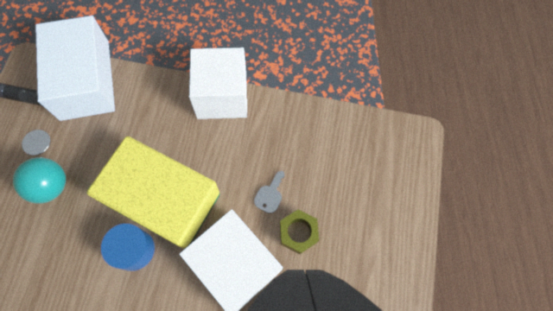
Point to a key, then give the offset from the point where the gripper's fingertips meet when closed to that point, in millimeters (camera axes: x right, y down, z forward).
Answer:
[270,195], offset (-17, -10, 218)

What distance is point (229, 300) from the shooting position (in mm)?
320

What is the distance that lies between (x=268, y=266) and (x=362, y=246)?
92mm

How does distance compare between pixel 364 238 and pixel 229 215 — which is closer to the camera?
pixel 229 215

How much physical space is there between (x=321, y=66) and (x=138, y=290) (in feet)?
0.90

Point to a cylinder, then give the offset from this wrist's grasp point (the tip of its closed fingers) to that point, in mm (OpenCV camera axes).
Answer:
(127, 247), offset (-131, 27, 175)

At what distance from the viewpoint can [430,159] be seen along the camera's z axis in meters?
0.40

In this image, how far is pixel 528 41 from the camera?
4.968 feet

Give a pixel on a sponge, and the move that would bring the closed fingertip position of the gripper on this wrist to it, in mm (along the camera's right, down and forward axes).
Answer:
(155,192), offset (-109, -17, 180)

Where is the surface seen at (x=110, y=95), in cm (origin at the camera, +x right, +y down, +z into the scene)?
(-15.9, -5.8, 39.8)

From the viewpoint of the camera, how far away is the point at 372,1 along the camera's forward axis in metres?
1.56

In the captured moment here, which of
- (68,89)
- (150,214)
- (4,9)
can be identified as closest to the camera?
(150,214)

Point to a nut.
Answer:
(304, 219)

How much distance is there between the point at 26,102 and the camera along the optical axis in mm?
396

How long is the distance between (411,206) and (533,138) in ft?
4.10

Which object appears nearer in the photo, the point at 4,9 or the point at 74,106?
the point at 74,106

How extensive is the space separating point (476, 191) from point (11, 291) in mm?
1298

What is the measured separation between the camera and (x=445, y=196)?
4.304 ft

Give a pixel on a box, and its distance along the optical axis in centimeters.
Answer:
(73,68), 37.0 centimeters

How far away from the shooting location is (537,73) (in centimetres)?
147.0

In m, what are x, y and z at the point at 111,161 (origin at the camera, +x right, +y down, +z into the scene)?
(-0.138, 0.005, 0.347)

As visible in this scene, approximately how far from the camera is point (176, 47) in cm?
43.1

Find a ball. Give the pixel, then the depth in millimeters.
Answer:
(39, 180), 341 millimeters
